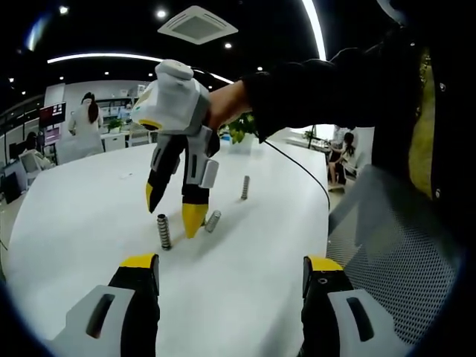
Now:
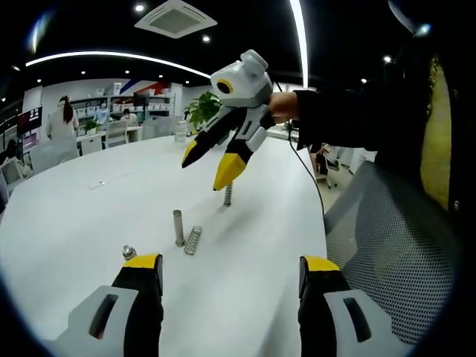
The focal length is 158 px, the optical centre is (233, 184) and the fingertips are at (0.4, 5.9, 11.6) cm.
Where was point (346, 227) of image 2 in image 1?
[348, 225]
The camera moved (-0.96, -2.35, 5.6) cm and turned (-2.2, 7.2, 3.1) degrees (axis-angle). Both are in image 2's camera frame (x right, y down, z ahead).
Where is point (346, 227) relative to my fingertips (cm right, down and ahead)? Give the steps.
Match in image 1: (348, 225)
Lens distortion: significant, but it mostly cancels in the depth
With the camera's turn undone = (348, 225) rotated by (2.2, -7.2, -3.1) degrees = (321, 210)
Disparity in x = 321 − 346 = -25 px
Pixels from centre = 321 − 233 = 88 px
Depth = (focal length × move right − pixels from centre × move ahead) ÷ disparity = (158 × (-0.96) − 88 × 5.6) ÷ (-25) = (-151.68 − 492.8) ÷ (-25) = -644.48 ÷ (-25) = 25.8 cm
Right of the camera ≈ 23.7 cm
Down from the camera ≈ 9.0 cm
From the fingertips = (right, down, depth) − fingertips = (23.7, 9.0, 25.8) − (0.4, 5.9, 11.6) = (23.3, 3.1, 14.2) cm
Between the fingers? no
